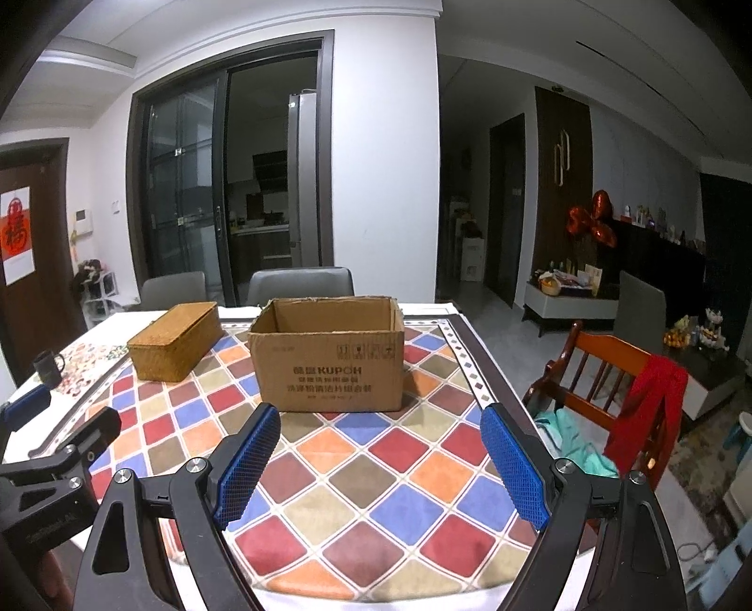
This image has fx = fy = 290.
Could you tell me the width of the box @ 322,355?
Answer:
about 22 cm
